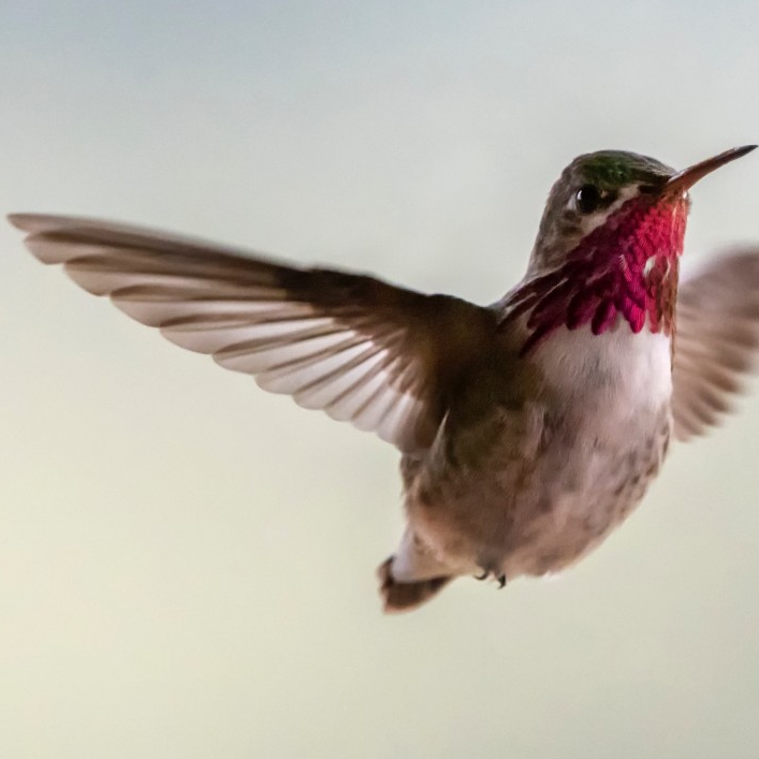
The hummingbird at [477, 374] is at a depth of five inches.
